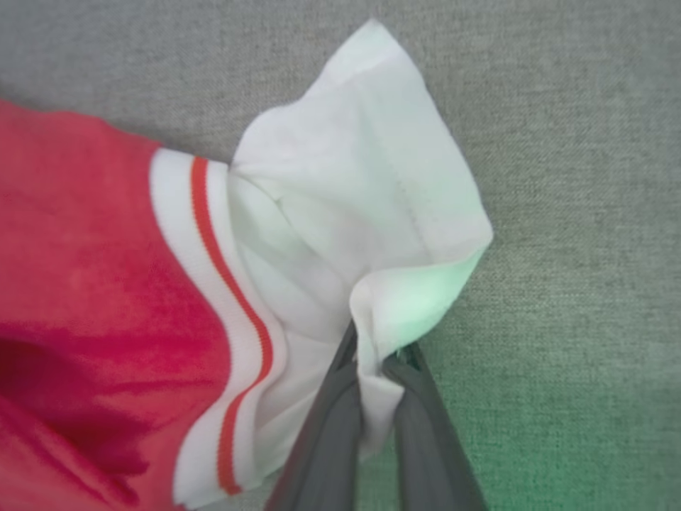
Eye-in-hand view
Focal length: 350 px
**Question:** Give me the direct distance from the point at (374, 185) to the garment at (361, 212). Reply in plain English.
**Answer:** roughly 8 millimetres

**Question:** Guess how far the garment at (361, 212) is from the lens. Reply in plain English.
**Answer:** I'd estimate 89 millimetres.

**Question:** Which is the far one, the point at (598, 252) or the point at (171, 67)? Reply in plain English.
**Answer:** Looks like the point at (171, 67).

